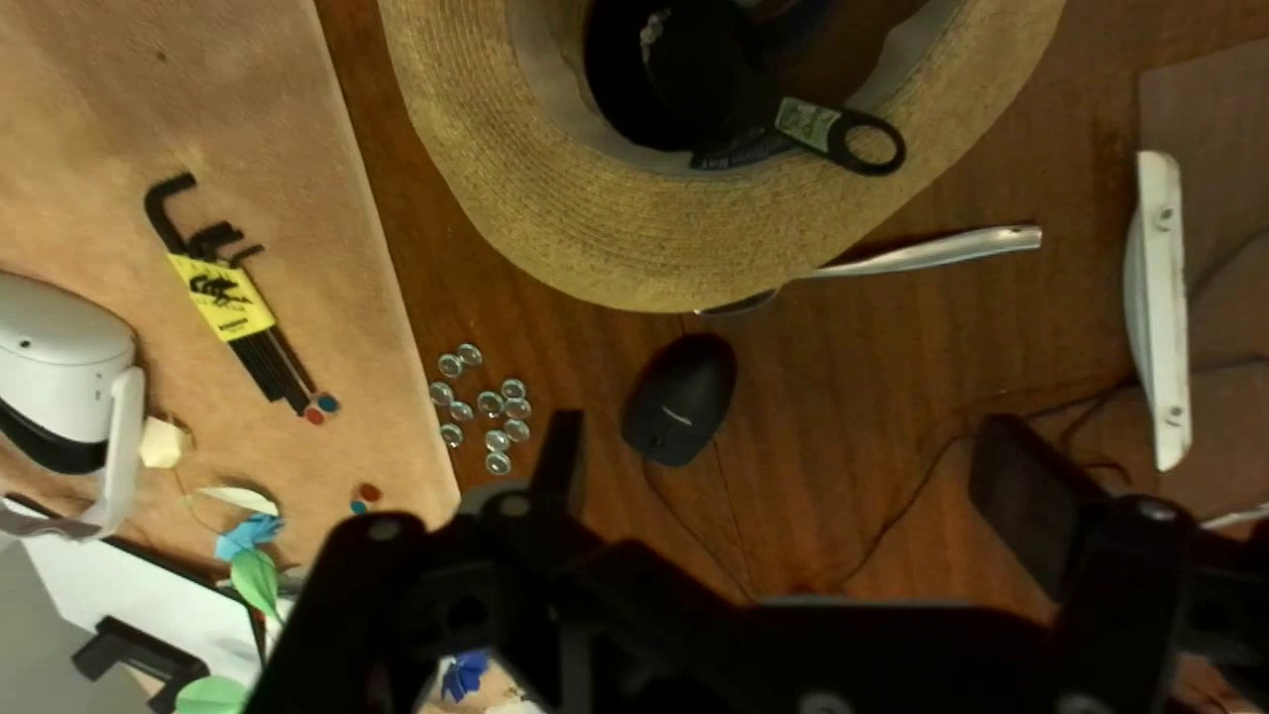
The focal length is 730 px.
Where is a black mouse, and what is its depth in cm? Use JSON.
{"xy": [681, 403], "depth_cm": 48.5}
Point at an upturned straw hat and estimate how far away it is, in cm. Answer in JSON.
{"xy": [635, 239], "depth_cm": 34.3}
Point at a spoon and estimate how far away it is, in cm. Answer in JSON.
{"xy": [932, 249], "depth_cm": 43.1}
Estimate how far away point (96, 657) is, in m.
0.78
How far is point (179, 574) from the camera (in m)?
0.70
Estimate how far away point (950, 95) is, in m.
0.31
